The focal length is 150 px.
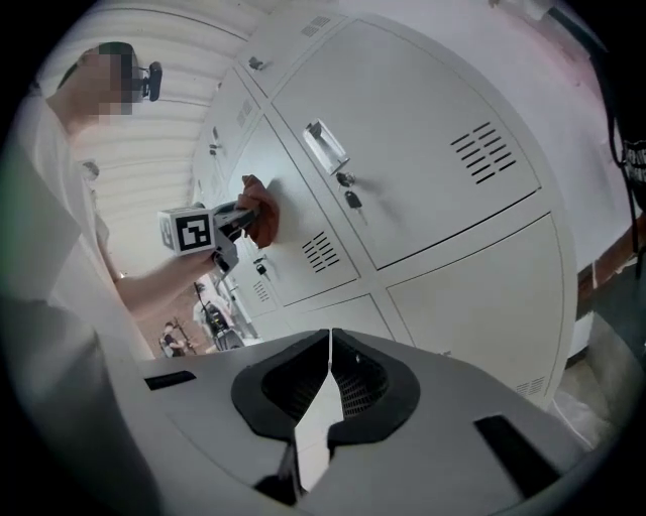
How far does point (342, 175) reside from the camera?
0.620ft

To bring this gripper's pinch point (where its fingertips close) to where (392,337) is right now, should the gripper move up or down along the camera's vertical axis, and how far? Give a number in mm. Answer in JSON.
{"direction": "down", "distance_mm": 90}

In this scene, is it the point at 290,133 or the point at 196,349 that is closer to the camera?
the point at 290,133

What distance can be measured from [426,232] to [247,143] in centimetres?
44.0

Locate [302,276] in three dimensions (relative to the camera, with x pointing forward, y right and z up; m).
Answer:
(0.319, -0.051, -0.044)

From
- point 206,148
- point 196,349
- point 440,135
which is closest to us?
point 440,135

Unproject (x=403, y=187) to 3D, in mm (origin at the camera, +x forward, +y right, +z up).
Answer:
(174, 98, 87)

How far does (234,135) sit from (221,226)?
1.100 feet

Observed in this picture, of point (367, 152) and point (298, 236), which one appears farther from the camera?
point (298, 236)

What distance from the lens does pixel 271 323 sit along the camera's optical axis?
0.472 meters

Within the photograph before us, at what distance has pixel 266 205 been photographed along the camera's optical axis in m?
0.288

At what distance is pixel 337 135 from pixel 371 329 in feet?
1.086

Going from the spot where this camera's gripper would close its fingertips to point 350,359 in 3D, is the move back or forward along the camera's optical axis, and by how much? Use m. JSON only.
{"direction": "back", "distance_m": 0.028}

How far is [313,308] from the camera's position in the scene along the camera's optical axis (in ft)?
1.076

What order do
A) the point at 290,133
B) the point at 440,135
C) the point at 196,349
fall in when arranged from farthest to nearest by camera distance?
the point at 196,349 > the point at 290,133 > the point at 440,135

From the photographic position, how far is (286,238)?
315 millimetres

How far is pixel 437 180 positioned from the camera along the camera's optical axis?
149mm

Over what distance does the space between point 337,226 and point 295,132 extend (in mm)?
197

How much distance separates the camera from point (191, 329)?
2.587 m

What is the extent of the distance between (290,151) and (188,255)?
0.257 meters

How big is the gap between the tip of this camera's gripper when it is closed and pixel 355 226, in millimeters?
162

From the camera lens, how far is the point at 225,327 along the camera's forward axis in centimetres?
205.1

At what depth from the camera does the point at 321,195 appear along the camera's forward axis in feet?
0.793

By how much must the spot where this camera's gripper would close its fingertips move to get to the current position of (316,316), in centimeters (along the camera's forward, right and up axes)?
(22.5, -1.6, -8.6)

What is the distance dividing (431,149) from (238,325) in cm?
368.9

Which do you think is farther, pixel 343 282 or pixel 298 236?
pixel 298 236

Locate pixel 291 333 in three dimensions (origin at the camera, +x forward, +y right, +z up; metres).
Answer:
(0.416, -0.104, -0.228)
